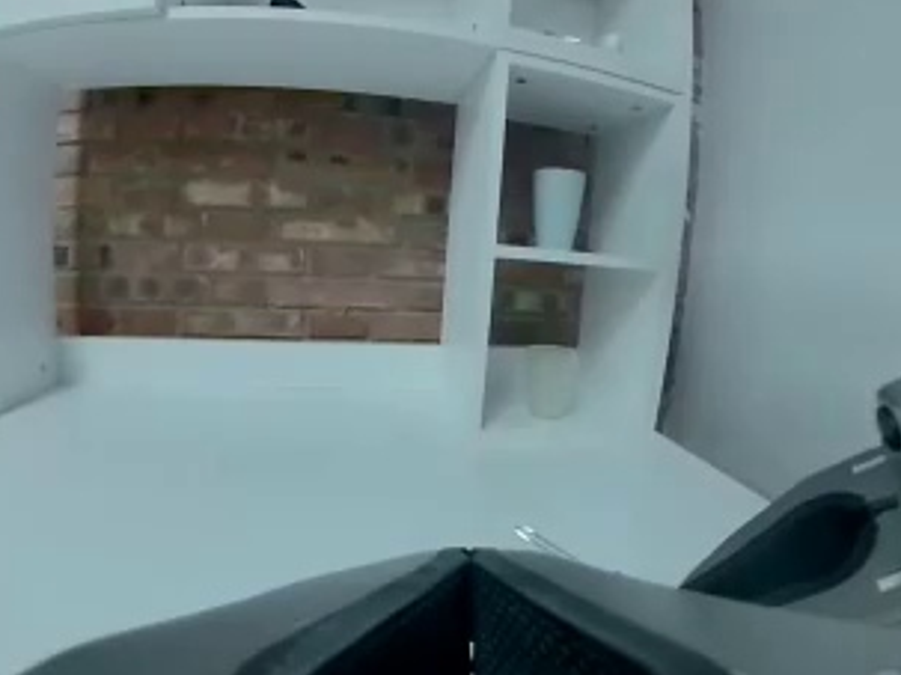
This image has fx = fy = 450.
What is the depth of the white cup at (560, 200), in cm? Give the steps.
Physical size ≈ 12.1 cm
Edges: (560, 168), (560, 248)
Apparent size = 248 - 168 = 80 px
Depth = focal length · physical size / apparent size = 450 · 12.1 / 80 = 68.1 cm
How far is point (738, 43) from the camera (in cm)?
81.9
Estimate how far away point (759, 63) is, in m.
0.777
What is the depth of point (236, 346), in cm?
70.0
